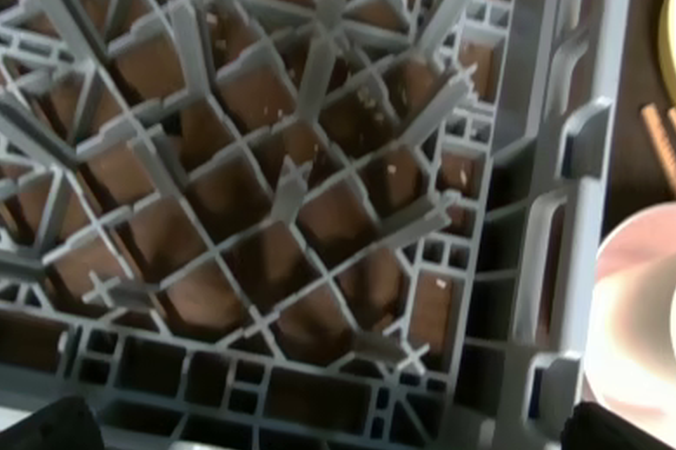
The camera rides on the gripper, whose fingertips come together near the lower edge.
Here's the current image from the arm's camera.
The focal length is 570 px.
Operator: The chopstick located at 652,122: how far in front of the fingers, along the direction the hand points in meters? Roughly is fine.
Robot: 0.24
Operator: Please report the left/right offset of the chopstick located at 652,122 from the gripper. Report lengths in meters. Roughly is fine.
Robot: 0.18 to the right
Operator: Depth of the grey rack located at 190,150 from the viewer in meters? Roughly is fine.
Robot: 0.28
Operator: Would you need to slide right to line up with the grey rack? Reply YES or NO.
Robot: NO
